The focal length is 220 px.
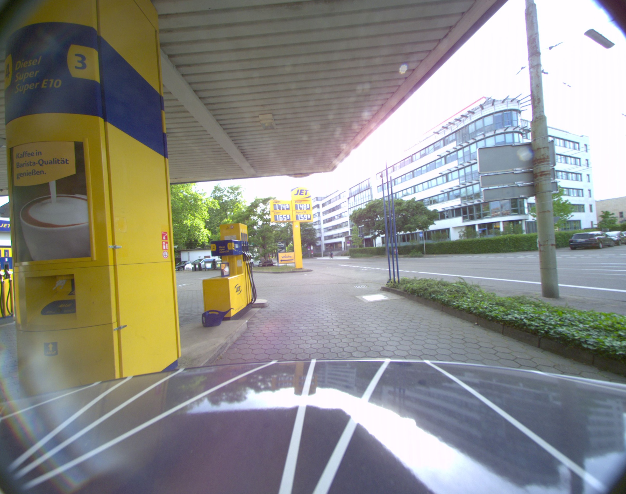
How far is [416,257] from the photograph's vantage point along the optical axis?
29.8 m

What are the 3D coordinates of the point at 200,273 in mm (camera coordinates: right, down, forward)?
(-12503, 2646, 24142)

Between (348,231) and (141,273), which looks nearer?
(141,273)

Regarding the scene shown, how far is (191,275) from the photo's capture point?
22871 millimetres

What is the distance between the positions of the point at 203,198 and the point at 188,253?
30.3ft

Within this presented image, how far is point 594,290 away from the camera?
7255mm

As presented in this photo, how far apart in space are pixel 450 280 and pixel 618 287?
496 centimetres

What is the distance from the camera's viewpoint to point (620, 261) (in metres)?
13.0

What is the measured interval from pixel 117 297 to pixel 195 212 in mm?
41969

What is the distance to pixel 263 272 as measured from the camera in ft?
66.3

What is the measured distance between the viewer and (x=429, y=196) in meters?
40.8

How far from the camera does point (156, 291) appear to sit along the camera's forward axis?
8.24ft

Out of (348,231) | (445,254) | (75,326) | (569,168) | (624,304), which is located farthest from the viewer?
(348,231)

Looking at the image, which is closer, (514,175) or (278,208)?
(514,175)

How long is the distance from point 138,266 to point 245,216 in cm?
2429

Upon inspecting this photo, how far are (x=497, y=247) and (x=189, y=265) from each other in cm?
3684

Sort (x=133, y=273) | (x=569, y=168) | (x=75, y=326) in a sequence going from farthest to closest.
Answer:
(x=569, y=168), (x=133, y=273), (x=75, y=326)

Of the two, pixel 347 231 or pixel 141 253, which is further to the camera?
pixel 347 231

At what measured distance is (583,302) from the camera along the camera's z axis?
19.6ft

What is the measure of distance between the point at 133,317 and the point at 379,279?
12.2m

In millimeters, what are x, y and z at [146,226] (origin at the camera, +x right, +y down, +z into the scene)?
(-1864, -256, 2439)

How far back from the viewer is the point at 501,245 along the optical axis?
24.3 metres

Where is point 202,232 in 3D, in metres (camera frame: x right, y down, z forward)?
(-18.41, -2.80, 36.09)
